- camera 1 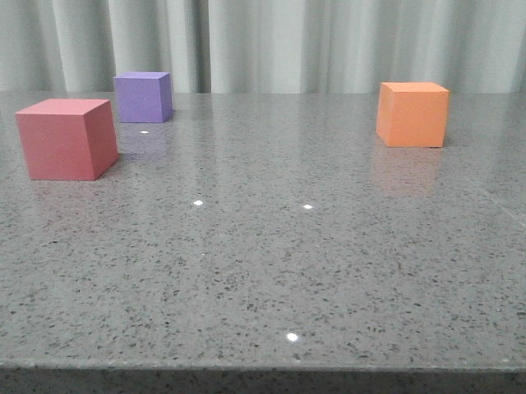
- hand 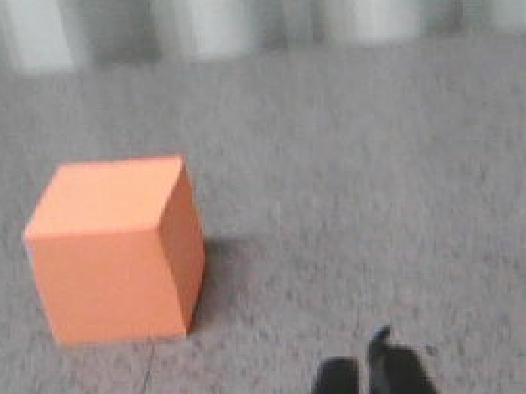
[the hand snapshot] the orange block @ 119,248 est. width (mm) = 85
